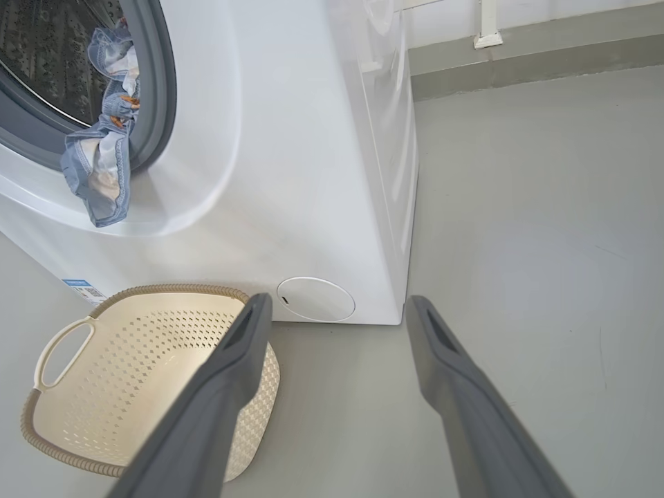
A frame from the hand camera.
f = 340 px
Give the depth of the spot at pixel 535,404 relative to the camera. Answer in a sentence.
From the lens, the spot at pixel 535,404 is about 37 cm away.
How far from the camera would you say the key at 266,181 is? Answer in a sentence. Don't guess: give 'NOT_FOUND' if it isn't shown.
NOT_FOUND
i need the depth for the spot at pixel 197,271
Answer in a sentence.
The z-distance from the camera to the spot at pixel 197,271 is 47 cm.
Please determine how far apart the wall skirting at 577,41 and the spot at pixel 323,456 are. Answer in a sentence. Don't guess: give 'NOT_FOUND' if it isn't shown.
Measured in 3D, the distance from the wall skirting at 577,41 to the spot at pixel 323,456 is 101 cm.
